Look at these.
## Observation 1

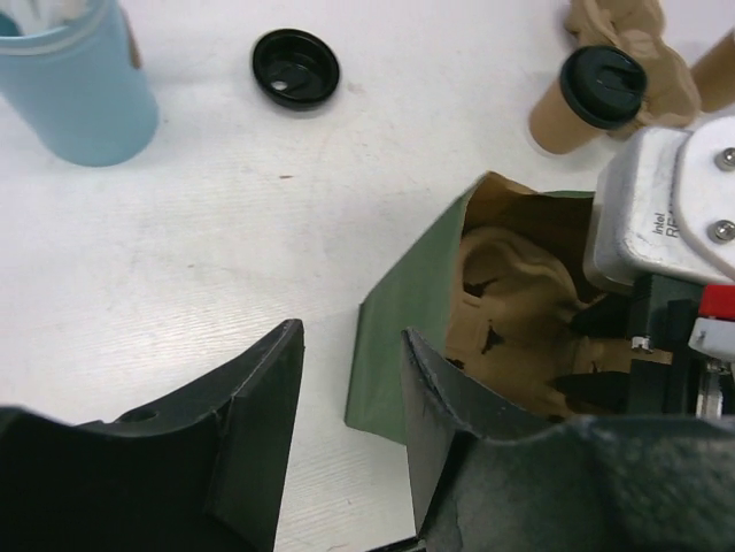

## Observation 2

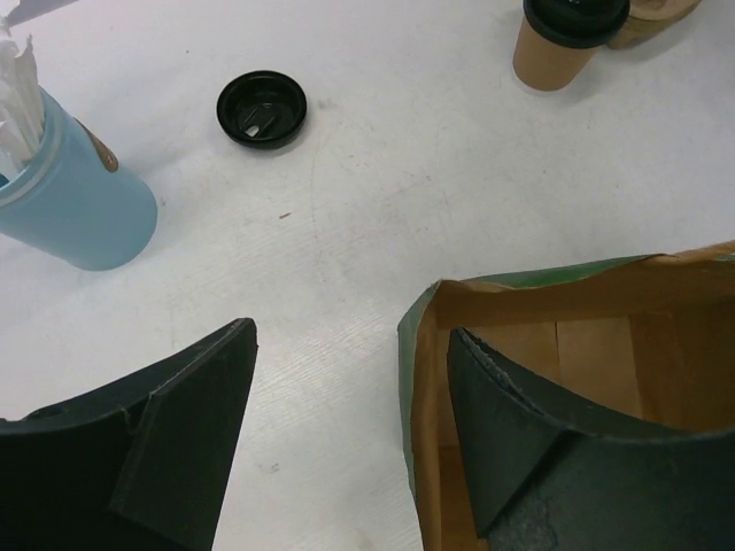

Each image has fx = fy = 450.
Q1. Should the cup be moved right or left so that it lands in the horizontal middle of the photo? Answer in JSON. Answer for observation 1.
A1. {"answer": "left"}

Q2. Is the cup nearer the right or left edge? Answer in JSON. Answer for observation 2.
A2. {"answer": "left"}

